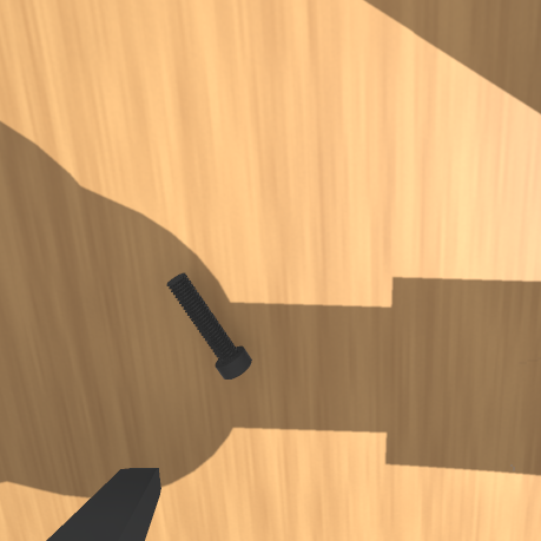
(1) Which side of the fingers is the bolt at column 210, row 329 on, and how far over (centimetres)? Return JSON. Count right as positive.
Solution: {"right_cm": -3.5}
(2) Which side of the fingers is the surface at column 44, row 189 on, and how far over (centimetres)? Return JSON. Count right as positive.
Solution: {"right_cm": -6.2}
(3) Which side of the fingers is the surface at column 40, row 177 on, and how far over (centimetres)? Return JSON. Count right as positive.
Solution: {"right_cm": -6.3}
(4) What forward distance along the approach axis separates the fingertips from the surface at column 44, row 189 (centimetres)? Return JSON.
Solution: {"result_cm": 0.5}
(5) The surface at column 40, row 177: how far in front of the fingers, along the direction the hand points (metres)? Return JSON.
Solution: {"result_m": 0.005}
